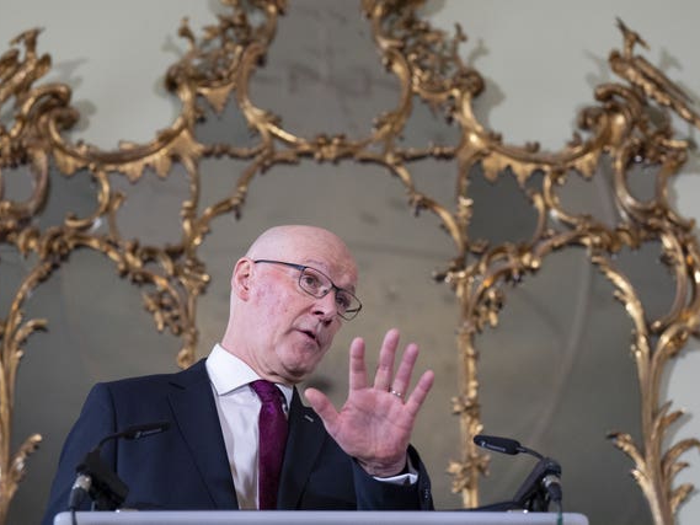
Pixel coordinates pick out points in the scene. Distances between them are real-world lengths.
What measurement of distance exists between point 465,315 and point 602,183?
0.72 meters

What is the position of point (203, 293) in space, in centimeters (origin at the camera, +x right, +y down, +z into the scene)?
(-44, 9, 772)

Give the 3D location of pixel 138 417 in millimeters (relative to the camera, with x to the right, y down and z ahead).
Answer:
(-434, 318, 5330)

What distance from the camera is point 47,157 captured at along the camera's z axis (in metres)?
7.94

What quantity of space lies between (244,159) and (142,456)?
298cm

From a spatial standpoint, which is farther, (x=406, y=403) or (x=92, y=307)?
(x=92, y=307)

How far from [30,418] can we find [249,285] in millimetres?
1678

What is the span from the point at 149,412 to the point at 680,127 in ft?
11.1

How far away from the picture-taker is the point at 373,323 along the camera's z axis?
7.73m

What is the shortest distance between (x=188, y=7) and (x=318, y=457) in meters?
3.21

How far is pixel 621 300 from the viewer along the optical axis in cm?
789

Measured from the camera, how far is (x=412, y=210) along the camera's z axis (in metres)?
7.95

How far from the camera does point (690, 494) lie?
24.9 ft

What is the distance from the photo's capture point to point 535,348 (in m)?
7.77

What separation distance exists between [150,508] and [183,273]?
371cm

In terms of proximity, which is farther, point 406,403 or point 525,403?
point 525,403

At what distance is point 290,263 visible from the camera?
19.3 feet

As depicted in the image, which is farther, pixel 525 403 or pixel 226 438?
pixel 525 403

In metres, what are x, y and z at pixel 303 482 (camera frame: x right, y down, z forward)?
(-0.10, 0.45, 5.35)

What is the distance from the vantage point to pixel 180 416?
5.33m

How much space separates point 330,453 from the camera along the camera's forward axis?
5.61m
